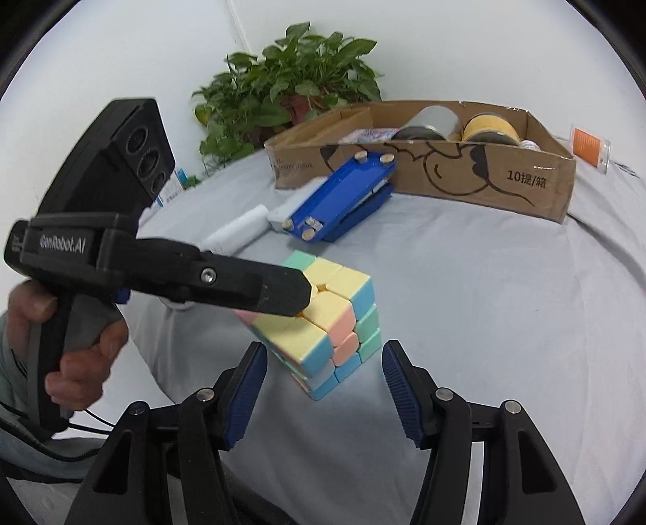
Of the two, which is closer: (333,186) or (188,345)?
(188,345)

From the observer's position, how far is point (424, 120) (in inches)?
10.24

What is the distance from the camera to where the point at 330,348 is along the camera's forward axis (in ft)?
0.384

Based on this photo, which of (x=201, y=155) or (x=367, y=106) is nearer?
(x=367, y=106)

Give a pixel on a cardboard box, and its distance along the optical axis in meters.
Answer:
(525,178), 0.191 meters

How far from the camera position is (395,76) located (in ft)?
1.815

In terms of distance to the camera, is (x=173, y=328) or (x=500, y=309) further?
(x=173, y=328)

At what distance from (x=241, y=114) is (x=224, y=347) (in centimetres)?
74.4

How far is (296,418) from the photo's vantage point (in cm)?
13.8

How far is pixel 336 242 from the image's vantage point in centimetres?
25.5

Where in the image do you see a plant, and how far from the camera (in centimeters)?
(291, 93), 55.7 centimeters

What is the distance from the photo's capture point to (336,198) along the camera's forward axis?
26.2 cm

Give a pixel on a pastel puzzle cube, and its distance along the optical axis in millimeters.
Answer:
(327,323), 112 millimeters

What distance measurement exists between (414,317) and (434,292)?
28mm

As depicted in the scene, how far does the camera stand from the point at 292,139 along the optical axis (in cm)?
42.3

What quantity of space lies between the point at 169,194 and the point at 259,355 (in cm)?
82.9

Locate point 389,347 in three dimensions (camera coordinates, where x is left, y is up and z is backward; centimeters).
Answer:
(-3.0, -3.3, -11.0)

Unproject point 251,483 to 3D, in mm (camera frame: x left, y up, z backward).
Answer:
(46, -128, -110)

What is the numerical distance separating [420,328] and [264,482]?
14.7cm

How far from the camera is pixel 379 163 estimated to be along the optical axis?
0.888 ft
